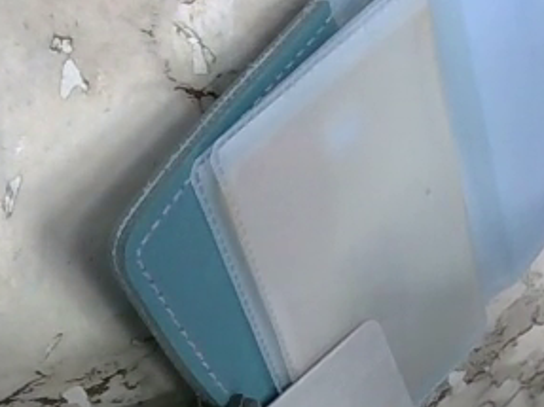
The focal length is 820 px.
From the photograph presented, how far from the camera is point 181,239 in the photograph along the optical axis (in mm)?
124

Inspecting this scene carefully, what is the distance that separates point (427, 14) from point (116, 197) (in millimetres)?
70

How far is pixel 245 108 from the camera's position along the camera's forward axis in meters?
0.132

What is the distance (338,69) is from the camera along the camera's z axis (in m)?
0.142

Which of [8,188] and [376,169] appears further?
[376,169]

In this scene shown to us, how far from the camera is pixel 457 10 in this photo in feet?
0.534

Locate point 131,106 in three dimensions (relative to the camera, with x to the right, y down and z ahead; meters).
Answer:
(-0.021, -0.014, 0.125)

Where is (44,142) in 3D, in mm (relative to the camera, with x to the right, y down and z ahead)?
(-31, -8, 115)

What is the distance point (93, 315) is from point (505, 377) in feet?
0.507

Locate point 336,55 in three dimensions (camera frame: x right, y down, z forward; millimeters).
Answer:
(11, -24, 141)

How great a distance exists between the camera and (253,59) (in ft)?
0.461

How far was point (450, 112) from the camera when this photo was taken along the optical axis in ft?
0.554

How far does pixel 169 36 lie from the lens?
0.127 meters

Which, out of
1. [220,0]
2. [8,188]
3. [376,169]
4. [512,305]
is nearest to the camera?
[8,188]

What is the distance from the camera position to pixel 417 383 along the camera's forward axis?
185 millimetres

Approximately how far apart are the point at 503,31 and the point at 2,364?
12.1 centimetres

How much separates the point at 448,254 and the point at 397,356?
25 millimetres

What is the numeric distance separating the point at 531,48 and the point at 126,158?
4.03 inches

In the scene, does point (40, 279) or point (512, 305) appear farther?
point (512, 305)

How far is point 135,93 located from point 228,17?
21 mm

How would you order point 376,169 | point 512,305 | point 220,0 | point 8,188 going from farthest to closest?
point 512,305, point 376,169, point 220,0, point 8,188

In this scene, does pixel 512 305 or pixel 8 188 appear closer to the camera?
pixel 8 188

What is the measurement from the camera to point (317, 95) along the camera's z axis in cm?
14.0
